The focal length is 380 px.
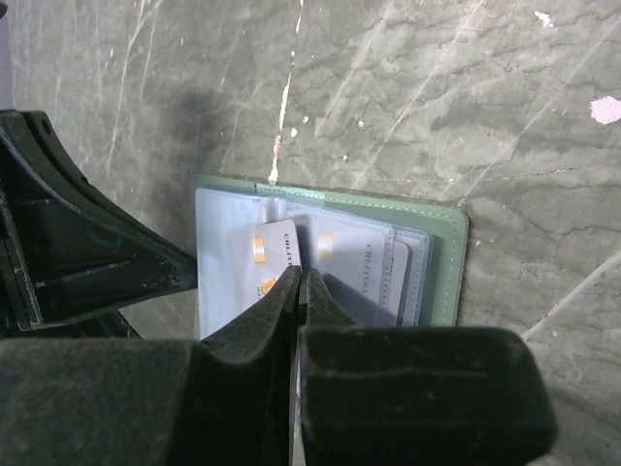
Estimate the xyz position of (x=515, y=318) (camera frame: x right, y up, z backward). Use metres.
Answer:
(0.061, -0.027, -0.117)

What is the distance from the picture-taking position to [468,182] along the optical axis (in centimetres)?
12.1

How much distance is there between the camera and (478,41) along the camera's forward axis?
114mm

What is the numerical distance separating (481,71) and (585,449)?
0.374 feet

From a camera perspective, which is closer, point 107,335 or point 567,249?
point 567,249

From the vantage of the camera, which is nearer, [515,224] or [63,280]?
[515,224]

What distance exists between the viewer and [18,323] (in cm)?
17.9

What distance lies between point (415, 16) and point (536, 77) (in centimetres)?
4.5

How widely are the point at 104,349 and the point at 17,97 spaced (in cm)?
59.3

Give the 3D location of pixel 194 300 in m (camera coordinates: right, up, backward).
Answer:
(-0.079, -0.045, -0.244)

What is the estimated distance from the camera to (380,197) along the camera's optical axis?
14.4 centimetres

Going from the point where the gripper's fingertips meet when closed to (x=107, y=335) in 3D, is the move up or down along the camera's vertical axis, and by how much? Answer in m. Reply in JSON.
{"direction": "down", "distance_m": 0.075}

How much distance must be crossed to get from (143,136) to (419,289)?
221mm

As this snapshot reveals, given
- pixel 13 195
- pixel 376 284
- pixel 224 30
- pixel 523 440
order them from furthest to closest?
pixel 224 30, pixel 13 195, pixel 376 284, pixel 523 440

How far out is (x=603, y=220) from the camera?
99 millimetres

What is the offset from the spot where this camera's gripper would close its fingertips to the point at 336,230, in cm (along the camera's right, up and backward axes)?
(1.0, 1.7, -0.5)

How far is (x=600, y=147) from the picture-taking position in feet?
0.320

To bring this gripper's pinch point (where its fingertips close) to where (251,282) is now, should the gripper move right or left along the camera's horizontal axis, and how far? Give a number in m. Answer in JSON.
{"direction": "left", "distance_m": 0.028}

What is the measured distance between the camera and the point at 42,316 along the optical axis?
0.181 meters

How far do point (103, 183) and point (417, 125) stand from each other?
11.38 inches

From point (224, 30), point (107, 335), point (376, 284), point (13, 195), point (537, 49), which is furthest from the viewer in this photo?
point (107, 335)

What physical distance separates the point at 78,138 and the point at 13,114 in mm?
205

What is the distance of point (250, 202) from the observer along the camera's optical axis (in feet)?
0.590

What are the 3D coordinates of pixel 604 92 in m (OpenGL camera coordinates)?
(0.073, 0.035, -0.096)

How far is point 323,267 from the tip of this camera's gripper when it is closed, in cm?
1.1

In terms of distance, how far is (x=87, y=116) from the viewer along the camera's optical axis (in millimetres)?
326

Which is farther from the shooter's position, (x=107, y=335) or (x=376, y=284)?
(x=107, y=335)
